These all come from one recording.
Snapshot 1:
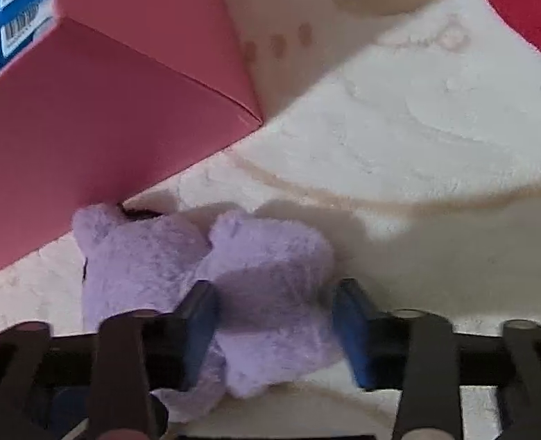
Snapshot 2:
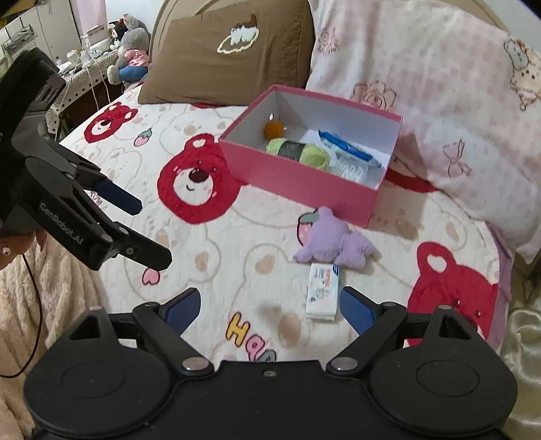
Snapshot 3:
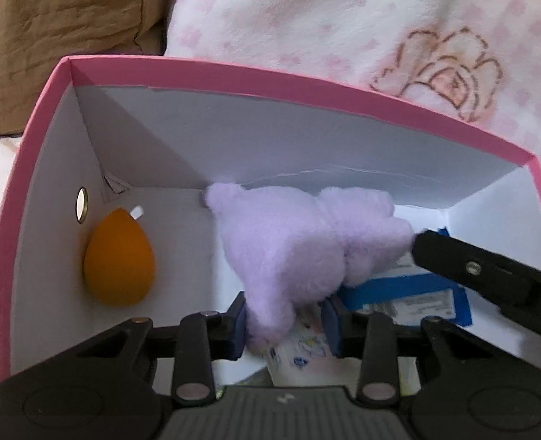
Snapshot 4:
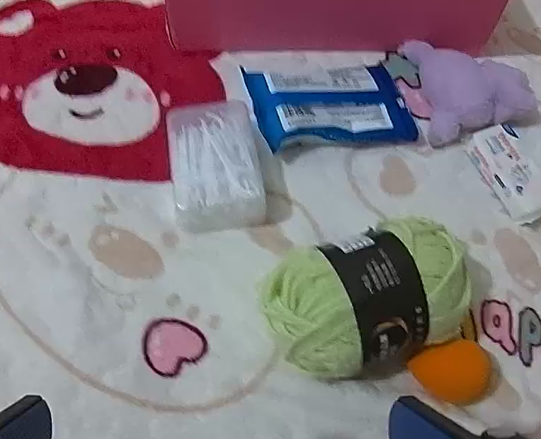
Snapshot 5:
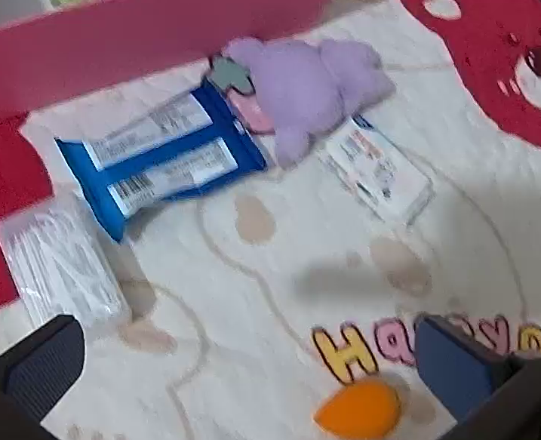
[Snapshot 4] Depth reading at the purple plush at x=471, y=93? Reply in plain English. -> 39.3 cm, roughly.
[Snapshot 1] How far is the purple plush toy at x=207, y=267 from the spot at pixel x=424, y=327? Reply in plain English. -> Looks like 7.2 cm.
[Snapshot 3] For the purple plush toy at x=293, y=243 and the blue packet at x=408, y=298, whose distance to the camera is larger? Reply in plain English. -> It would be the blue packet.
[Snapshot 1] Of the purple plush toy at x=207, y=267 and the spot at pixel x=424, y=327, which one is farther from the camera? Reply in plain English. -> My answer is the purple plush toy at x=207, y=267.
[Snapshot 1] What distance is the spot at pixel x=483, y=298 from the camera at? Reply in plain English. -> It's roughly 15.0 cm from the lens.
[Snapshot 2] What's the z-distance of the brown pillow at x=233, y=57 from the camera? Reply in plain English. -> 55.4 cm.
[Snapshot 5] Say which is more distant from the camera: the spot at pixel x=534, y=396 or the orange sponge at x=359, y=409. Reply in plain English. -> The orange sponge at x=359, y=409 is farther.
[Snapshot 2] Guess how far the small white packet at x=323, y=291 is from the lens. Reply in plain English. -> It's about 34.5 cm away.
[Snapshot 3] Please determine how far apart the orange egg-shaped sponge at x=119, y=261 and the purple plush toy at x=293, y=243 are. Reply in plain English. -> About 8.8 cm.
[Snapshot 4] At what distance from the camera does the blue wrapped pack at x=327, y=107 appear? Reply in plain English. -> 38.6 cm, roughly.
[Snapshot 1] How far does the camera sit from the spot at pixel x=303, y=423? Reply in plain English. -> Somewhere near 17.4 cm.
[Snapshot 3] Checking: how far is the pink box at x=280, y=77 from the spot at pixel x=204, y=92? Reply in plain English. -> It's about 3.1 cm.
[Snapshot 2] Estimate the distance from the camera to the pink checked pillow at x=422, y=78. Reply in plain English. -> I'd estimate 34.0 cm.
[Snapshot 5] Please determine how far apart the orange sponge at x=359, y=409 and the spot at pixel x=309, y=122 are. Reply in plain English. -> About 19.8 cm.
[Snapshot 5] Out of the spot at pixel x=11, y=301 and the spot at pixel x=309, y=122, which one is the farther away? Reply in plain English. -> The spot at pixel x=309, y=122 lies farther out.
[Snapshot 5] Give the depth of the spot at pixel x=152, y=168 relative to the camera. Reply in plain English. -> About 36.0 cm.
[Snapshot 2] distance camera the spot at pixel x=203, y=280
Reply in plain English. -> About 39.1 cm from the camera.
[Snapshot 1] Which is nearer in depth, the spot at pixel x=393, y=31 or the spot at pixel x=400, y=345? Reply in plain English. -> The spot at pixel x=400, y=345 is in front.
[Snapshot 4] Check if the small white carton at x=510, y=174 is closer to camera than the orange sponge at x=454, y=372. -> No.
